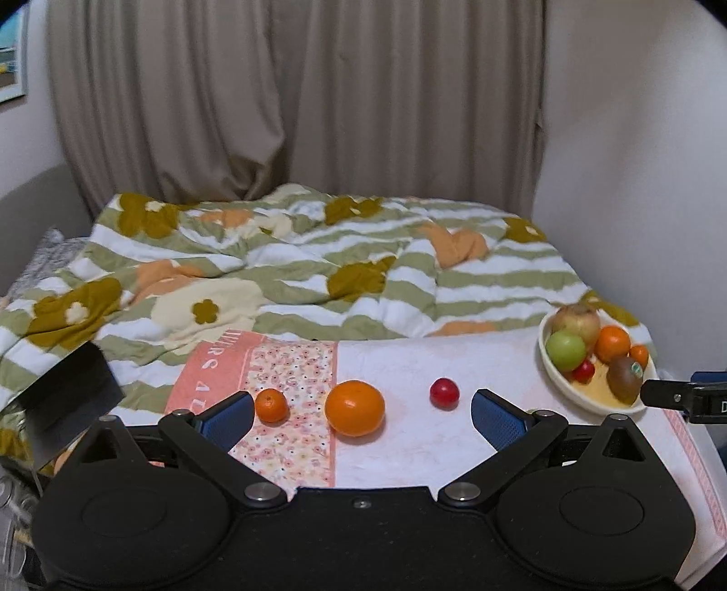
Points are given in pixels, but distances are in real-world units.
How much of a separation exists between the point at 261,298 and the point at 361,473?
573 millimetres

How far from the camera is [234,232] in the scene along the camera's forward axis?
0.989 m

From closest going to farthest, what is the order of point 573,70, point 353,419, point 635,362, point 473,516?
point 473,516, point 353,419, point 635,362, point 573,70

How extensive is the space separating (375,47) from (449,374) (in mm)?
1285

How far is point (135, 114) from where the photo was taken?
97.5cm

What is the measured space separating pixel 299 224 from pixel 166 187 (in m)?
0.672

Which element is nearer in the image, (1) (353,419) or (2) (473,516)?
(2) (473,516)

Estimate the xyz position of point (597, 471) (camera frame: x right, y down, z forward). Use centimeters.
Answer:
(5.4, 3.6, 5.9)

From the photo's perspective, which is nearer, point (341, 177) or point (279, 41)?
point (279, 41)

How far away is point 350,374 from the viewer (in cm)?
39.7

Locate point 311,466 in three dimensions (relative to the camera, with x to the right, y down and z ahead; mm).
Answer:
(-50, 144, 305)

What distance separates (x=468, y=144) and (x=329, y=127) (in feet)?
2.008

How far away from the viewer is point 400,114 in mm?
1210

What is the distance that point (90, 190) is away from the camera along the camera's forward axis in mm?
1102

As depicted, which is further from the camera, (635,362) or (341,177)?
(341,177)

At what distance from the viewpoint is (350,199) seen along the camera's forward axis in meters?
1.288

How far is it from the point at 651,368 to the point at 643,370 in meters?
0.013

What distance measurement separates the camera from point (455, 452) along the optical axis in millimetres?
317

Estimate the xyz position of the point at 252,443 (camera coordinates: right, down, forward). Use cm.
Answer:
(-11.4, 13.0, 32.0)

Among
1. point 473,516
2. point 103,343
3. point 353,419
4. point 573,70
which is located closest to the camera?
point 473,516

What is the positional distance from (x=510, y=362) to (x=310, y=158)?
1.222 m

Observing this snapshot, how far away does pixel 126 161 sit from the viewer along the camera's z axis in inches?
43.54

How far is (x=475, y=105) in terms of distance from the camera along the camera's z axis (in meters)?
1.201
